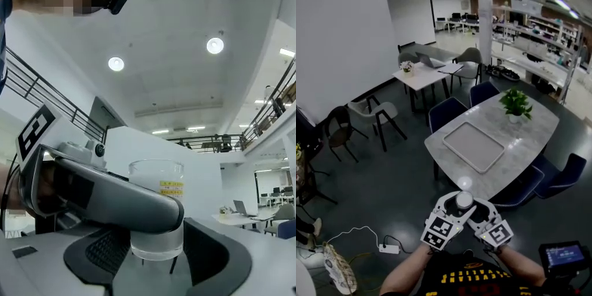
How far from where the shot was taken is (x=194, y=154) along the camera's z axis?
3.30m

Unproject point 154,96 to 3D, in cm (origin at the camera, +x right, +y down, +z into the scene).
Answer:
(32.9, -287.7, 610.9)

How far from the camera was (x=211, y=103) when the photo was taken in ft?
19.88

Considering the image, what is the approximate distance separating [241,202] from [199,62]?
5447 mm

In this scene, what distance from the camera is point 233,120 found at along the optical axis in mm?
5154

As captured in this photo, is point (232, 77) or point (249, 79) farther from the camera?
point (232, 77)

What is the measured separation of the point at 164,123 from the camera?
7.83m

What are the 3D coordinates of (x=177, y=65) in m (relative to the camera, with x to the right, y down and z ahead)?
(1.246, -3.685, 4.426)

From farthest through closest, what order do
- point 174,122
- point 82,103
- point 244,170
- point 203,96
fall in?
point 174,122 → point 203,96 → point 244,170 → point 82,103

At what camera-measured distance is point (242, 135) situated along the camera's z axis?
14.387ft

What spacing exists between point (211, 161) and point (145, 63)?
474.1 cm

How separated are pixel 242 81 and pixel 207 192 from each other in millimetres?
4616

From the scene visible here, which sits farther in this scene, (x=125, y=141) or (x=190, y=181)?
(x=125, y=141)

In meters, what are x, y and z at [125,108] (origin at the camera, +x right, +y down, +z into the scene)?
(-1.263, -2.251, 6.327)

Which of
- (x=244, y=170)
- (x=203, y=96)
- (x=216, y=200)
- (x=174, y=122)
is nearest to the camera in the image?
(x=216, y=200)

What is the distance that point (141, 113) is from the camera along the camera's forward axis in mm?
7309

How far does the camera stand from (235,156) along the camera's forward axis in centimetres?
415.6

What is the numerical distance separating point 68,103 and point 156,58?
380.8cm

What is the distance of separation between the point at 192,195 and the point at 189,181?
419 millimetres

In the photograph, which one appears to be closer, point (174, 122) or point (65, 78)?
point (65, 78)

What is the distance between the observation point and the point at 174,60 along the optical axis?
421.2 cm

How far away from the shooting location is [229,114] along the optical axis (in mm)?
5436

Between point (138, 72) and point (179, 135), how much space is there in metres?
5.12
